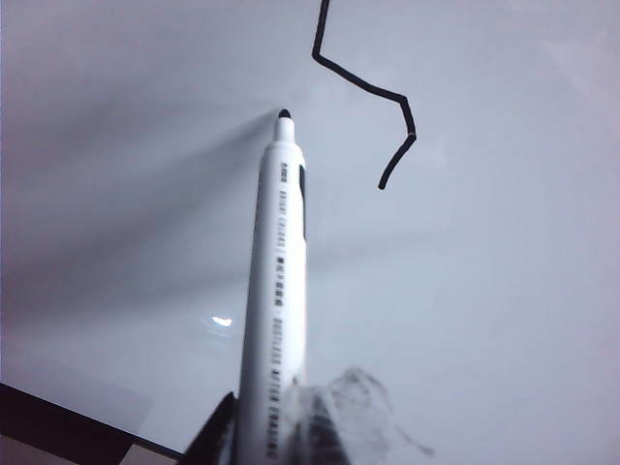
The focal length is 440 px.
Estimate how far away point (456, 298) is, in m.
0.212
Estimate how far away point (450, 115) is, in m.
0.156
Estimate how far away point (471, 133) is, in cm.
15.8
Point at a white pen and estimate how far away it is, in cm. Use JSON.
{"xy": [274, 339], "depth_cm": 9.9}
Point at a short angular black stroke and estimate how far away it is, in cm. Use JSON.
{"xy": [320, 58], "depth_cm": 15.4}
